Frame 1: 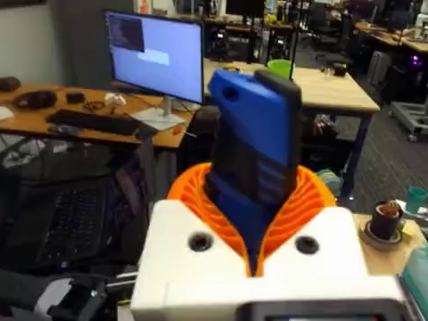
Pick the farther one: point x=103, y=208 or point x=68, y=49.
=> point x=68, y=49
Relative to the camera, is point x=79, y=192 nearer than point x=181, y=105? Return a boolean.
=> true
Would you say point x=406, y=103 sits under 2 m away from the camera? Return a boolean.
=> false
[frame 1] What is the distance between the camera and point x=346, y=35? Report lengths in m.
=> 6.63 m
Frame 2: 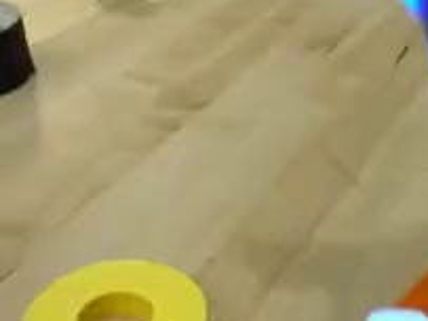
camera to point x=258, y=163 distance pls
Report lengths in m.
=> 0.53 m
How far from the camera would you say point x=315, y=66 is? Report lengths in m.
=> 0.65 m
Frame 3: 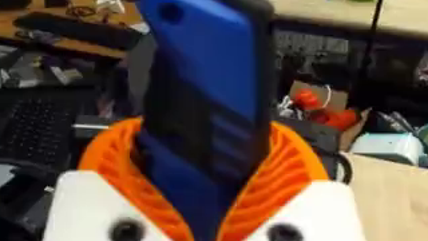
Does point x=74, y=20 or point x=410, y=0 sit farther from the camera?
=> point x=410, y=0
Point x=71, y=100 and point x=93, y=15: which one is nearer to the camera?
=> point x=71, y=100
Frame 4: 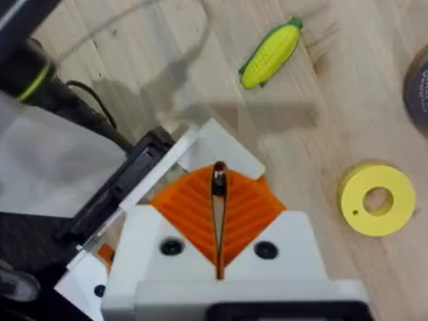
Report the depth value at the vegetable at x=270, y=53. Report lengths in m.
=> 0.36 m
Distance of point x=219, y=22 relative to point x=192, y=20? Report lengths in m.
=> 0.03 m
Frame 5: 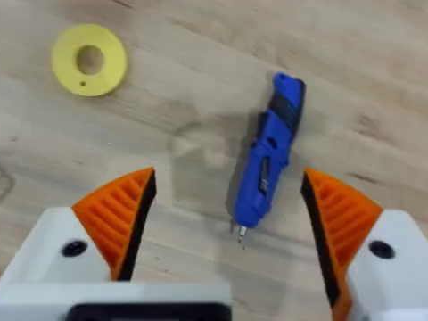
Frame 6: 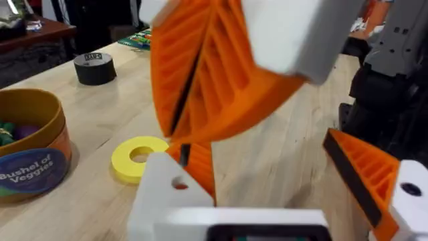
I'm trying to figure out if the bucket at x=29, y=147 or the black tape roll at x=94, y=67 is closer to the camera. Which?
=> the bucket
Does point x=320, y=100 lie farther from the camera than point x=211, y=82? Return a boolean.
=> true
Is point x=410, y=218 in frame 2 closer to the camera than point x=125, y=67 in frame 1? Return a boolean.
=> true
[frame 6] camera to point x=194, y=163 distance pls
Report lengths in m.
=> 0.13 m
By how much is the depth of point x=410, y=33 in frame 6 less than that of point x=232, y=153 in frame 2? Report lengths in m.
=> 0.23 m
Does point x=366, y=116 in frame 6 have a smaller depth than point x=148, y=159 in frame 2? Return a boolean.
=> true
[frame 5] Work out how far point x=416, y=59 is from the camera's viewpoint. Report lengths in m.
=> 0.44 m
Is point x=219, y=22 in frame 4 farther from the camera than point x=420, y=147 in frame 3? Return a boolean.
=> false
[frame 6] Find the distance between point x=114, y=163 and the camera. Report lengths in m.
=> 0.36 m
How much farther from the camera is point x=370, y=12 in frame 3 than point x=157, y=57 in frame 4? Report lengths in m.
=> 2.31 m
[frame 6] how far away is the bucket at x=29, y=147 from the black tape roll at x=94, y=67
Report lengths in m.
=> 0.32 m
